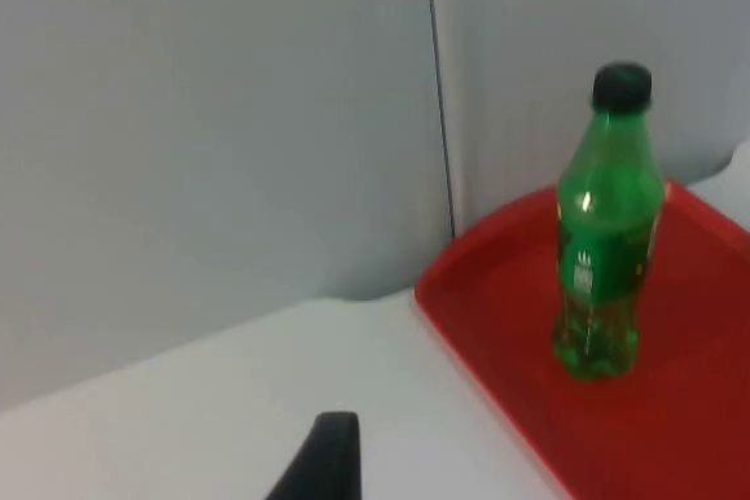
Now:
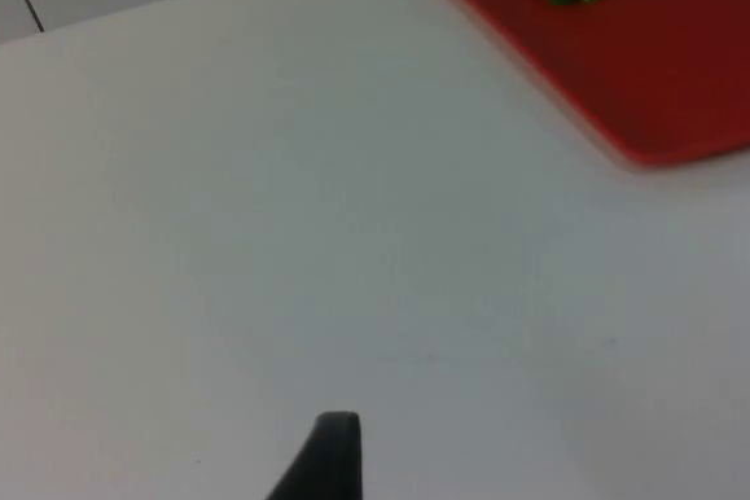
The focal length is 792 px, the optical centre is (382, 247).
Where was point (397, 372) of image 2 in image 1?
out of view
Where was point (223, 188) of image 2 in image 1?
out of view
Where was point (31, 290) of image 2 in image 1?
out of view
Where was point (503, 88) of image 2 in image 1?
out of view
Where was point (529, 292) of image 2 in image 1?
out of view
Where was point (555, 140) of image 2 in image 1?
out of view
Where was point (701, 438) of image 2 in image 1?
out of view
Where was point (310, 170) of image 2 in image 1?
out of view
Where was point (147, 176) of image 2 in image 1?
out of view
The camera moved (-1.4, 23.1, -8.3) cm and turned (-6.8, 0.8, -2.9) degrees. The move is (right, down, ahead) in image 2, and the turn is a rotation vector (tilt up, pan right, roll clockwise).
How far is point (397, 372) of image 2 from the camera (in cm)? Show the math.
In image 1: out of view, so can't triangulate
Depth by eye ≈ 44.9 cm
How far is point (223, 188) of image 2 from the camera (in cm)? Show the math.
In image 1: out of view, so can't triangulate
Depth by eye ≈ 55.8 cm
